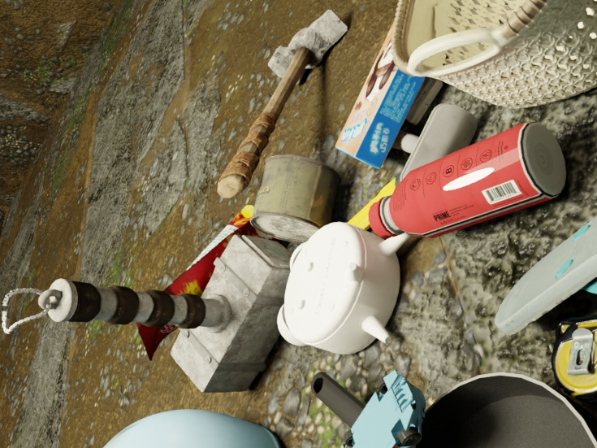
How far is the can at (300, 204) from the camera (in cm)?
84.6
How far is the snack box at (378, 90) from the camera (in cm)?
76.7
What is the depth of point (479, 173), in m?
0.592
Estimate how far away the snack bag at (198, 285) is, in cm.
90.1
